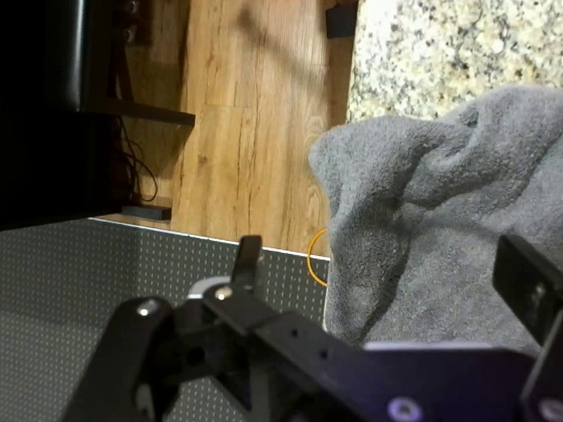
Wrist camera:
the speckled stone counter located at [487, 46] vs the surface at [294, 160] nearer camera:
The speckled stone counter located at [487, 46]
